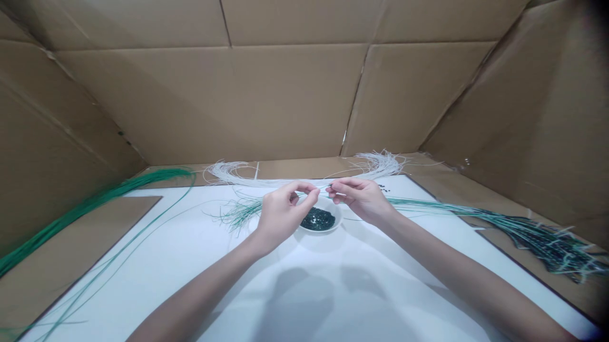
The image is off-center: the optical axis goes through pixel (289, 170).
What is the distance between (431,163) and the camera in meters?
0.568

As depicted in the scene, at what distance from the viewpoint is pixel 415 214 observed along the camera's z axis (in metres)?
0.363

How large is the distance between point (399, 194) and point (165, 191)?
702mm

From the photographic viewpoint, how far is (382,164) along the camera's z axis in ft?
1.785

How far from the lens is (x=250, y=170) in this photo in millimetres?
569

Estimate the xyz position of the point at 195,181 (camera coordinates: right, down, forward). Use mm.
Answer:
(-316, 49, 508)

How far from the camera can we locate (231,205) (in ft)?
1.311

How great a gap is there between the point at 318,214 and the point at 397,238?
0.569 feet

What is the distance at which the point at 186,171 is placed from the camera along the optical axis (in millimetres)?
560

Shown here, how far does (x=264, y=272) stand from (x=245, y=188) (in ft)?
0.906

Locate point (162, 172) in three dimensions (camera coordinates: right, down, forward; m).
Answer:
(-0.469, 0.008, 0.558)

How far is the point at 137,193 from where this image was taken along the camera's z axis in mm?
465

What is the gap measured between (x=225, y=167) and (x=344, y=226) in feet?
1.520

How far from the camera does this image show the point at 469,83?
45.2 centimetres

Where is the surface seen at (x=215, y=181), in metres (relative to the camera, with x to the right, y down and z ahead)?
(-0.245, 0.048, 0.503)

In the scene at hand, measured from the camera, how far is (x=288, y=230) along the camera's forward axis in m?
0.180
